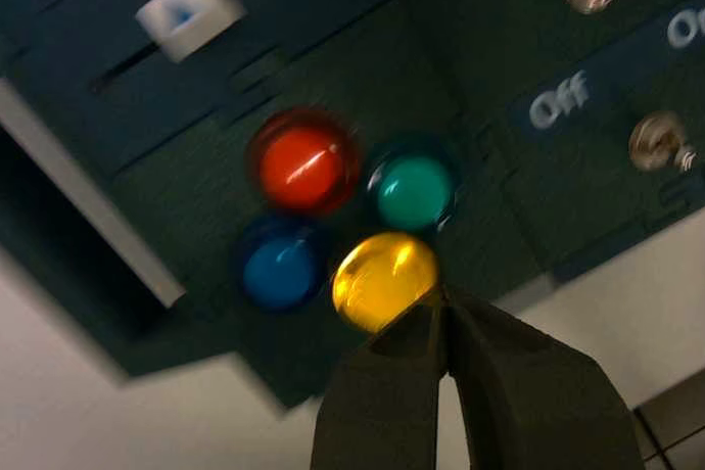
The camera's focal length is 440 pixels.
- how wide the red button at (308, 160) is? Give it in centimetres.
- roughly 2.9 cm
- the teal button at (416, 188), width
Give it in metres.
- roughly 0.023 m
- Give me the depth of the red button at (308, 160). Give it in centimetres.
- roughly 13.0 cm
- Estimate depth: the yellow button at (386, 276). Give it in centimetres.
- roughly 14.2 cm
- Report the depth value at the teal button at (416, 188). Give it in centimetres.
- roughly 13.5 cm
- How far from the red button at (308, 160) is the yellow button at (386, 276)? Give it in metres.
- roughly 0.044 m
